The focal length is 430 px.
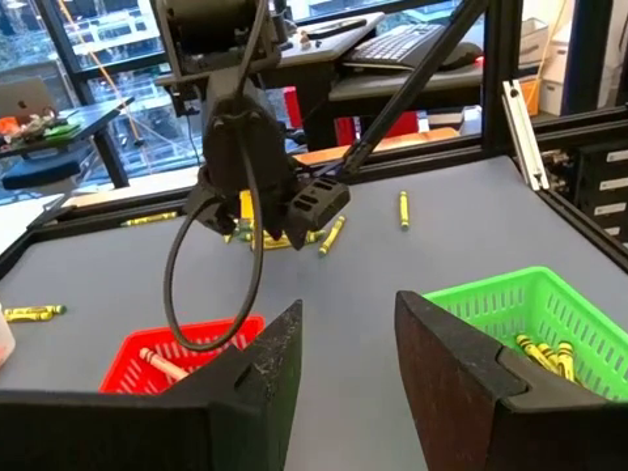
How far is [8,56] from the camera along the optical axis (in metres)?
2.981

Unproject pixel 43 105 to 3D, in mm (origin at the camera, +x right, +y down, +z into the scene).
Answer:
(-1328, -640, 2029)

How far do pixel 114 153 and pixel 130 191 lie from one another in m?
1.663

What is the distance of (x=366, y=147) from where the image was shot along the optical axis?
0.606m

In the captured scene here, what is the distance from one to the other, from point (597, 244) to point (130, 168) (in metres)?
2.973

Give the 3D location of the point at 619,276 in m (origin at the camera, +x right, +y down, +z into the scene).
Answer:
(0.271, 0.037, 0.381)

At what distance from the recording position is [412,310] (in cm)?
9.2

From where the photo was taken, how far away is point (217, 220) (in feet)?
1.212

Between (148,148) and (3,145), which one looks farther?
(148,148)

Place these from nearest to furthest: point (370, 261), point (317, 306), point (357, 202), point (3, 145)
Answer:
point (317, 306) < point (370, 261) < point (357, 202) < point (3, 145)

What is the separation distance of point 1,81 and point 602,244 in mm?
2850

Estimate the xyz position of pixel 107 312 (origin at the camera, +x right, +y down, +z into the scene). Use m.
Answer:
(-0.229, 0.085, 0.460)

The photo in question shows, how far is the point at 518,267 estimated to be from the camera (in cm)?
41.3

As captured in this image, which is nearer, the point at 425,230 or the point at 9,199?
the point at 425,230

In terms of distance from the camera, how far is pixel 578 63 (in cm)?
181.0

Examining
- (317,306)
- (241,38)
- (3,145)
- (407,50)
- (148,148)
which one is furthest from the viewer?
(148,148)

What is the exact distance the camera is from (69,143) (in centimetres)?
177.3

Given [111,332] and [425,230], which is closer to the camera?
[111,332]

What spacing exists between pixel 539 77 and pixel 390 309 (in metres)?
2.907

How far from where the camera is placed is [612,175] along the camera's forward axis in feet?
2.066

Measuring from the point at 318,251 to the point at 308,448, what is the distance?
245mm

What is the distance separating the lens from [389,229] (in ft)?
1.678

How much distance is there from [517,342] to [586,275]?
12.6cm
